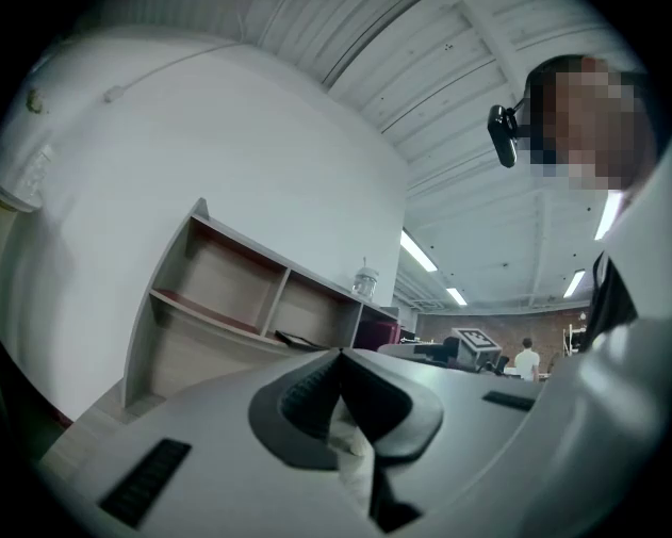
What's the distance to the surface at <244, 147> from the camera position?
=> 53 cm
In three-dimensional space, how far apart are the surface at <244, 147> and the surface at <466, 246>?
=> 307 cm
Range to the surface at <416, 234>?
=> 244 cm
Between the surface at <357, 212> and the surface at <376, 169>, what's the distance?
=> 49 cm
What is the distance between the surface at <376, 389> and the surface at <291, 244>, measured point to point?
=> 59 cm
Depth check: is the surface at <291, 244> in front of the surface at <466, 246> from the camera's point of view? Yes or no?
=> yes
